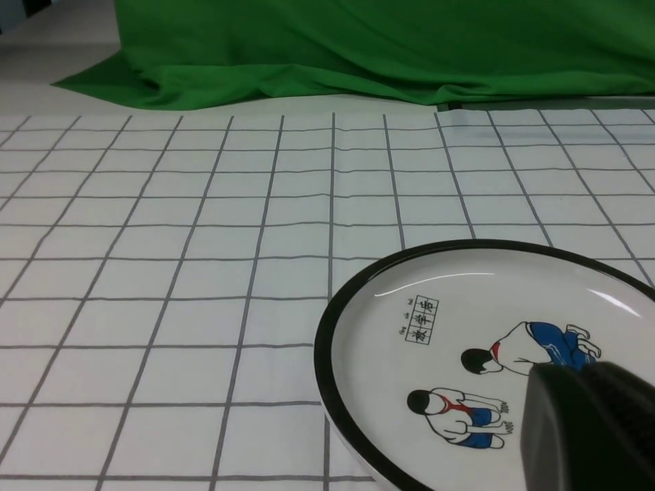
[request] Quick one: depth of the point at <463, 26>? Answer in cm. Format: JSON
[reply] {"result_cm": 58}
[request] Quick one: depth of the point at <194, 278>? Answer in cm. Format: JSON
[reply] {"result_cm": 37}
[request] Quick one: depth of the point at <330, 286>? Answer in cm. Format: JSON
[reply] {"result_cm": 36}
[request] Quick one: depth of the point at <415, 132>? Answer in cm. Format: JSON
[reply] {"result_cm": 54}
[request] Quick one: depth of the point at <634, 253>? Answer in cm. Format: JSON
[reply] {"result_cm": 38}
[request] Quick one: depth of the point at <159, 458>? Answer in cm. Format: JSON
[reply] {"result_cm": 27}
